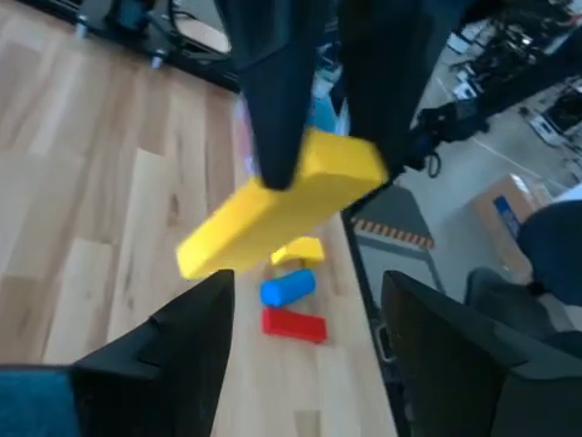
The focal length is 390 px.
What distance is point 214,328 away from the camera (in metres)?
0.077

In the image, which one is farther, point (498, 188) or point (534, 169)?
point (534, 169)

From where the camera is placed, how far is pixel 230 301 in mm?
95

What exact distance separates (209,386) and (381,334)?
465mm

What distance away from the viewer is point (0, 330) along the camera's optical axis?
0.956ft

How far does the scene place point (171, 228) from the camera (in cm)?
43.1

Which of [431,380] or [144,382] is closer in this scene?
[144,382]

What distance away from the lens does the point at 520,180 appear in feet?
9.478

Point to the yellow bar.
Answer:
(283, 205)

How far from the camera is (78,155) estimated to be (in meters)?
0.418

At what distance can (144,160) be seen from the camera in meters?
0.465

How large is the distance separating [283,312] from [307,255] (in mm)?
81

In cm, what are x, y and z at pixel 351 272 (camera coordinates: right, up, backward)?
(8.4, -7.6, -55.6)

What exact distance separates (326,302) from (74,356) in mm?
290

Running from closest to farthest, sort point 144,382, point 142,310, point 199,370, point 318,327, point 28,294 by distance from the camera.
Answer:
point 144,382, point 199,370, point 28,294, point 142,310, point 318,327

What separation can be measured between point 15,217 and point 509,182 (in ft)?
10.393

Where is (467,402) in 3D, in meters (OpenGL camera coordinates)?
(0.031, -0.033, -0.070)

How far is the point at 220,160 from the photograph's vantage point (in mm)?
540
